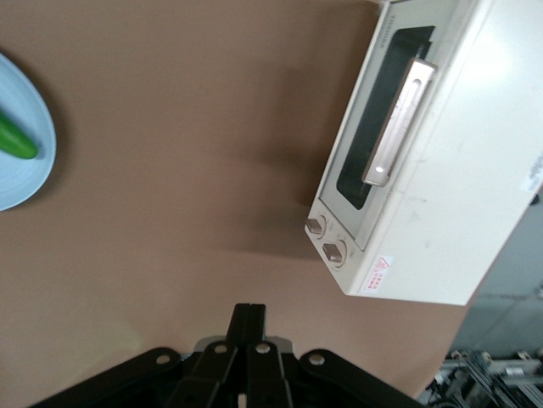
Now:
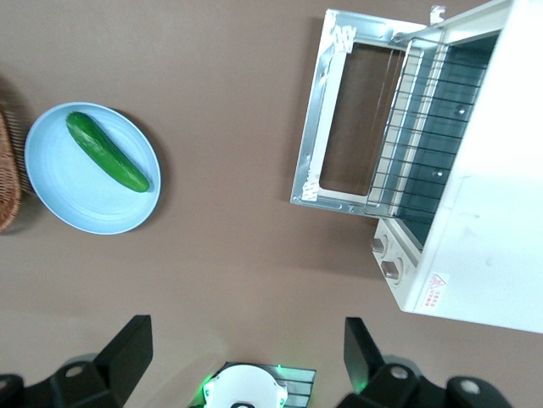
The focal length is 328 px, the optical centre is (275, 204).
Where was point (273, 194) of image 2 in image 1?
[202, 168]
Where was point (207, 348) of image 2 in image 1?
[116, 344]
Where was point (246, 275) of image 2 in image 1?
[166, 260]
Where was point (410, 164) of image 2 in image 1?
[351, 144]
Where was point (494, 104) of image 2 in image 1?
[455, 89]
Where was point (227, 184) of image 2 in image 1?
[147, 155]
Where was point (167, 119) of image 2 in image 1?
[65, 64]
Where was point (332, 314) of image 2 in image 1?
[259, 296]
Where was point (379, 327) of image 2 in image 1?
[304, 305]
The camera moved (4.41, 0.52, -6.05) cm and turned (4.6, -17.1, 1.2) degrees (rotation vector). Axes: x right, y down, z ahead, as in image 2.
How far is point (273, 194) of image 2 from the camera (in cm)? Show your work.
In image 1: (202, 168)
Lens distortion: small
Without the rotation = (202, 168) rotated by (-4.6, 17.1, -1.2) degrees = (301, 196)
Disparity in x = 301 - 273 = 28 px
Pixels from centre = 301 - 275 = 26 px
Depth = (focal length * move right - pixels from centre * move ahead) / disparity = (328 * 4.41 - 26 * (-6.05)) / 28 = (1446.48 - (-157.3)) / 28 = 1603.78 / 28 = 57.3 cm
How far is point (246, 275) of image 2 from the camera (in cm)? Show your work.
In image 1: (166, 260)
Lens distortion: small
Without the rotation = (166, 260) rotated by (-4.6, 17.1, -1.2) degrees = (268, 285)
Disparity in x = 268 - 246 = 22 px
Pixels from centre = 268 - 275 = -7 px
Depth = (focal length * move right - pixels from centre * move ahead) / disparity = (328 * 4.41 - (-7) * (-6.05)) / 22 = (1446.48 - 42.35) / 22 = 1404.13 / 22 = 63.8 cm
